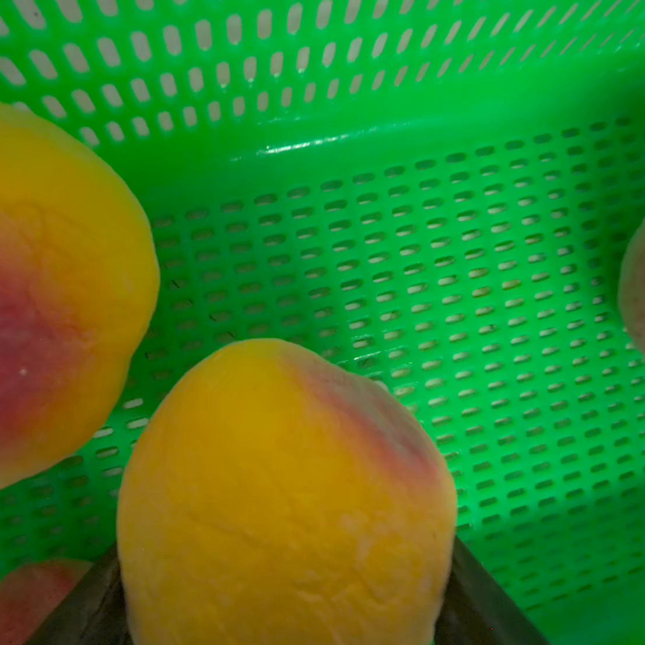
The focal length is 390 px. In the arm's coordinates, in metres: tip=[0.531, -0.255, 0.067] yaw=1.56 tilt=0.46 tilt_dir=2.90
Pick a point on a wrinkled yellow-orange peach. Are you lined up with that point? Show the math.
Wrinkled yellow-orange peach: pixel (278, 472)
Spot straight below the gripper: (279, 558)
Offset right in the picture ≈ -0.003 m
Offset up in the picture ≈ 0.029 m
Picture right, in the arm's axes = (cos(yaw), sin(yaw)) = (cos(1.56), sin(1.56)) = (0.011, 1.000)
Picture up, in the arm's axes = (-sin(yaw), cos(yaw)) = (-1.000, 0.011)
Move = offset right * picture right + offset up * picture up = -0.003 * (0.011, 1.000) + 0.029 * (-1.000, 0.011) = (-0.029, -0.003) m
Goal = tip + move = (0.531, -0.255) + (-0.029, -0.003) = (0.502, -0.258) m
Length of the move = sqrt((-0.029)^2 + (-0.003)^2) = 0.029 m
Lined up (within 0.02 m)? 0.029 >= 0.02, so no
